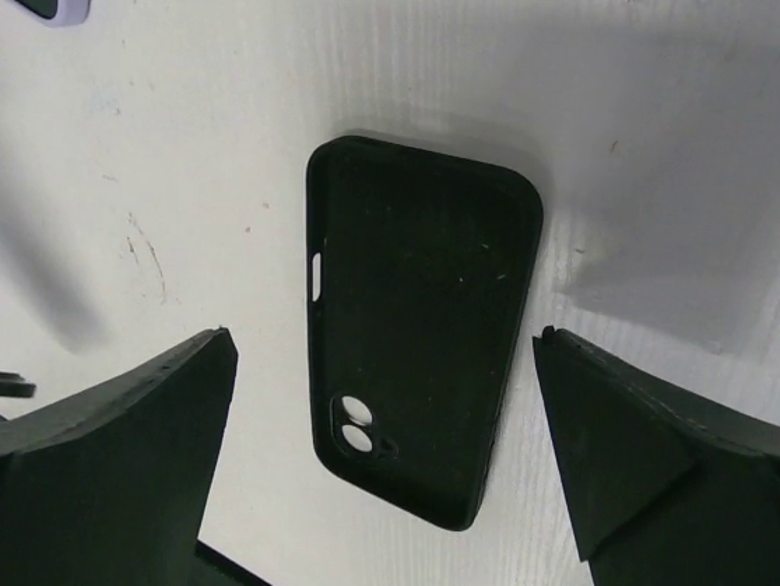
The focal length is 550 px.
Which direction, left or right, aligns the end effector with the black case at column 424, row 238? Right!
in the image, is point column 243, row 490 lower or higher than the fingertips In the image, point column 243, row 490 appears lower than the fingertips.
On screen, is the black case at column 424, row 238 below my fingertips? No.
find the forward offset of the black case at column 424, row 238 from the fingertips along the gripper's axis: Still 3.5 centimeters.
